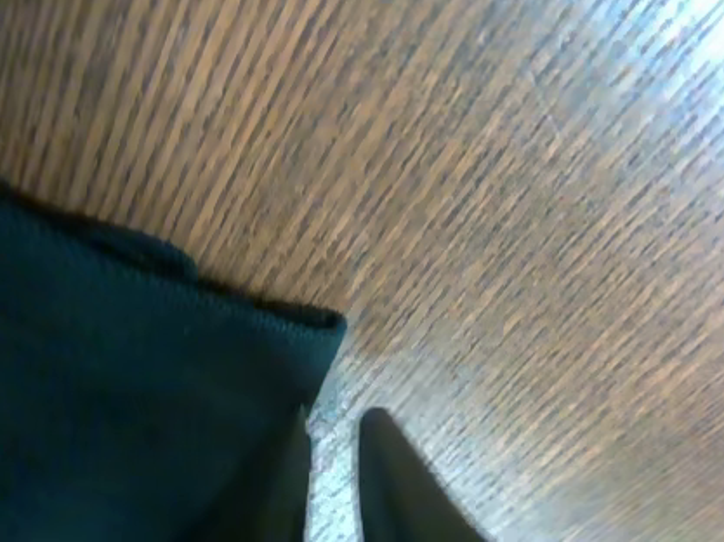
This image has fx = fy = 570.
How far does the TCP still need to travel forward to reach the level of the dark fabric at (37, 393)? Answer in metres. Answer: I'd say 0.012 metres.
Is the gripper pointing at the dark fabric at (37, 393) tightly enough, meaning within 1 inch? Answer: no
